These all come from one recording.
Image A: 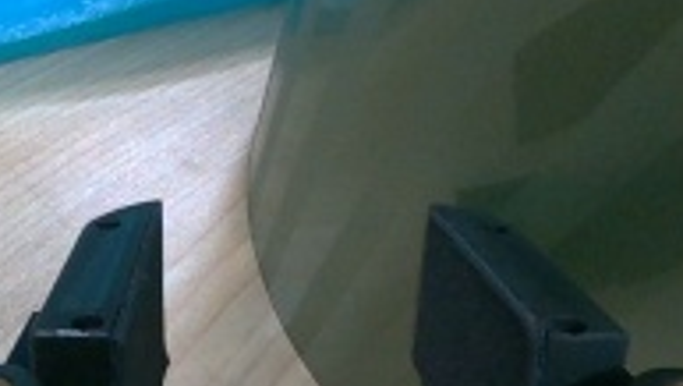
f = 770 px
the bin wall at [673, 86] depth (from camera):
80 millimeters.
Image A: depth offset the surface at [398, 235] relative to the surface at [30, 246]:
-41 millimeters.
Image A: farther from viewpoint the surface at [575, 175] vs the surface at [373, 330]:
The surface at [373, 330].
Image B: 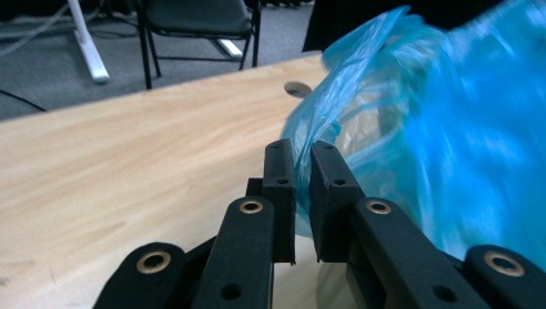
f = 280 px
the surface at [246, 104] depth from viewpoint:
431 millimeters.
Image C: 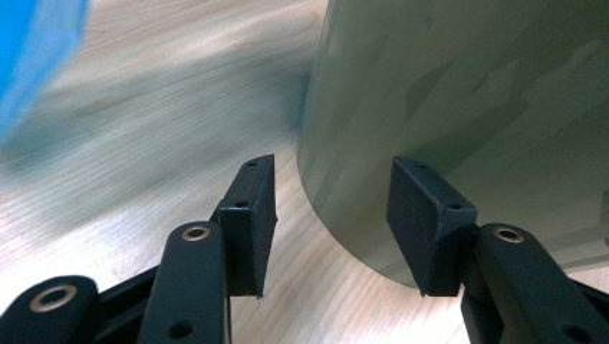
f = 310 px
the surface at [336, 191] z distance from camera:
153 millimeters.
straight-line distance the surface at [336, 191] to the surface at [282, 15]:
200 millimeters.
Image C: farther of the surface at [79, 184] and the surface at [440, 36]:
The surface at [79, 184].
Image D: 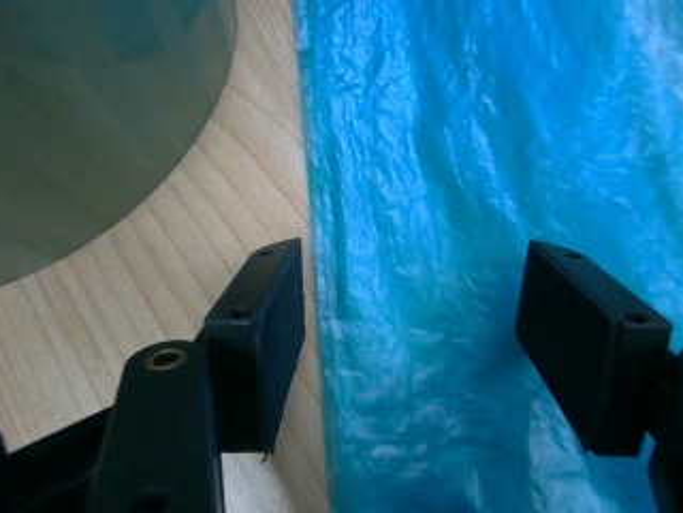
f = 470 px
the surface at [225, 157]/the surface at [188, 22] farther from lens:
The surface at [225, 157].
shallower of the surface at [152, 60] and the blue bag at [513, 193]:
The surface at [152, 60].
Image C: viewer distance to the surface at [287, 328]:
144 millimeters.
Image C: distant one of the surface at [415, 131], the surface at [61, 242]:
The surface at [61, 242].
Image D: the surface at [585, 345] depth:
71 millimeters.
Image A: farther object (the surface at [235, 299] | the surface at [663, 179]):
The surface at [235, 299].
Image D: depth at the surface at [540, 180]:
123 millimeters.
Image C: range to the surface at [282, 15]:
279 millimeters.
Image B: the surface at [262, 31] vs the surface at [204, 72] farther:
The surface at [262, 31].
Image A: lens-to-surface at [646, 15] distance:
78 millimeters.
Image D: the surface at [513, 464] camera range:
102 millimeters.
